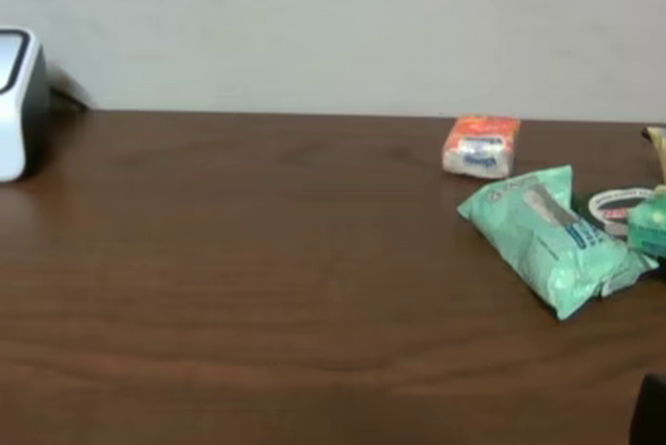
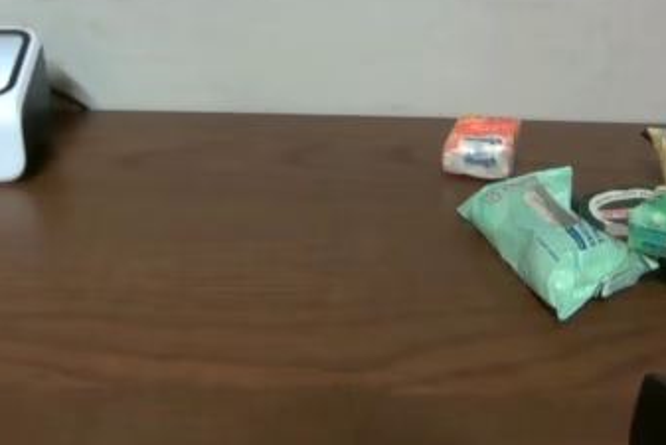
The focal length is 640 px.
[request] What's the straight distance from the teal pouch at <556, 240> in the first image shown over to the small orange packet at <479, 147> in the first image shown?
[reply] Approx. 0.142 metres.
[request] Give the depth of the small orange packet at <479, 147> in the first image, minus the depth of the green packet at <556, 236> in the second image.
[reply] 0.122 metres.
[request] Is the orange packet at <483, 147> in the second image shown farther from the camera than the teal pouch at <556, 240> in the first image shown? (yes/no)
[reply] Yes.
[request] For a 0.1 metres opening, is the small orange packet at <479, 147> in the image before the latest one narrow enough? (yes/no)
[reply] Yes.
